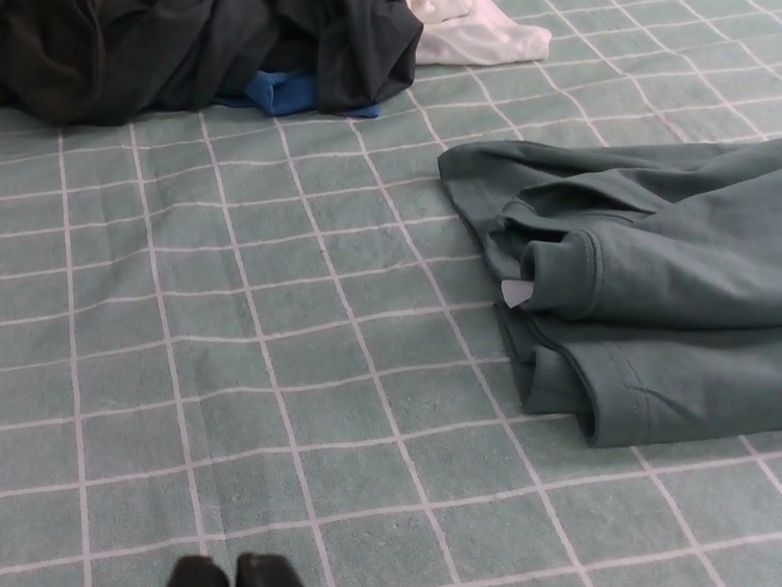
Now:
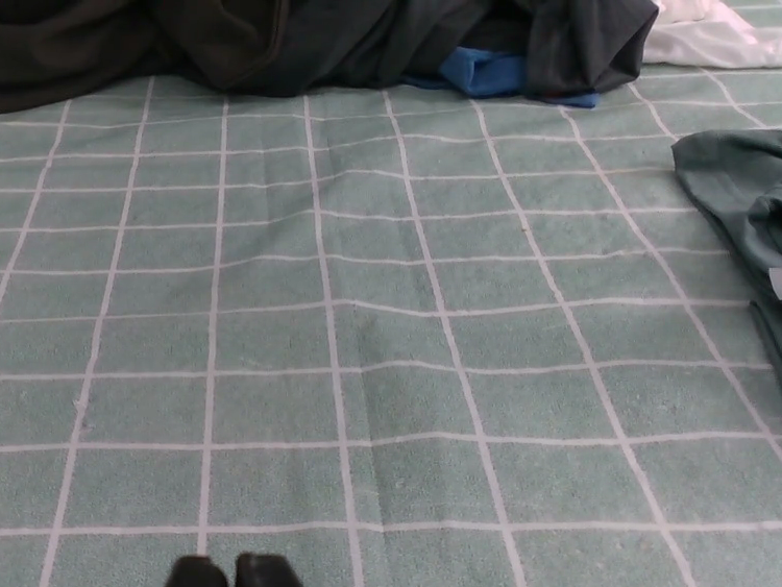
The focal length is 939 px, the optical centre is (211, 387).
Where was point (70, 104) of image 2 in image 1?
out of view
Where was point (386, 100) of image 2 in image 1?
[202, 123]
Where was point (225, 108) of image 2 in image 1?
[60, 143]
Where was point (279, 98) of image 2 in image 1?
[108, 127]
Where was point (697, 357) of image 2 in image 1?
[453, 358]
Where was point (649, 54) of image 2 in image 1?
[422, 57]
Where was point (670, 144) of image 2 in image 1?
[437, 155]
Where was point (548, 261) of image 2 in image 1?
[341, 279]
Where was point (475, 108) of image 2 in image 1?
[278, 128]
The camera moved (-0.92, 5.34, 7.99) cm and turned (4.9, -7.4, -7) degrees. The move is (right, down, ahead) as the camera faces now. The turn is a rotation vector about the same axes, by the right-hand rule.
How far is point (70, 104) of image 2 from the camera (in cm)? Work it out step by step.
Match in image 1: out of view, so can't triangulate
Estimated depth ~ 58.0 cm
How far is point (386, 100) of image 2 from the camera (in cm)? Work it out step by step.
Match in image 1: (202, 123)
Lens distortion: small
With the camera's turn undone = (202, 123) rotated by (-4.9, 7.4, 7) degrees = (350, 214)
Disparity in y = 214 - 100 = 114 px
Pixels from centre = 214 - 387 = -173 px
Depth = (focal length * move down - pixels from centre * move ahead) / disparity = (939 * 5.34 - (-173) * 7.99) / 114 = (5014.26 - (-1382.27)) / 114 = 6396.53 / 114 = 56.1 cm
